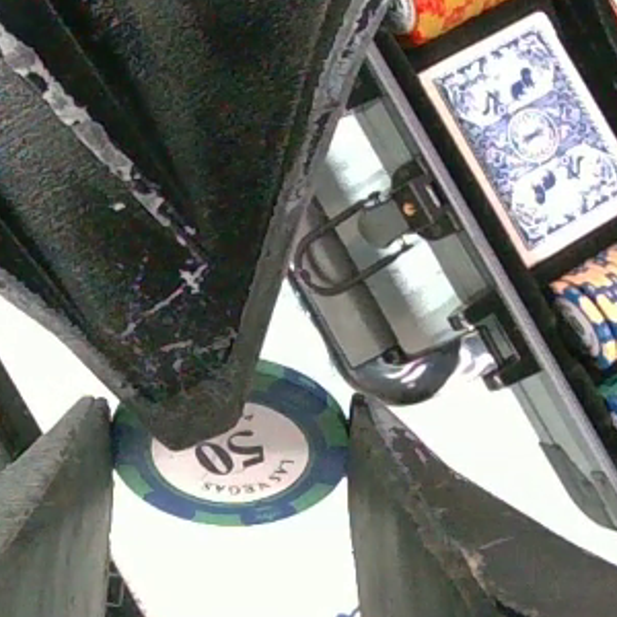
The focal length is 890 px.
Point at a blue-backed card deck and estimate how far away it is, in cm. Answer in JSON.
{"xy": [509, 95], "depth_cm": 36.2}
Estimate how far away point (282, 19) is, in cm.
9.4
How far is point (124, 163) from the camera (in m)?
0.101
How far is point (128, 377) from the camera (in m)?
0.124
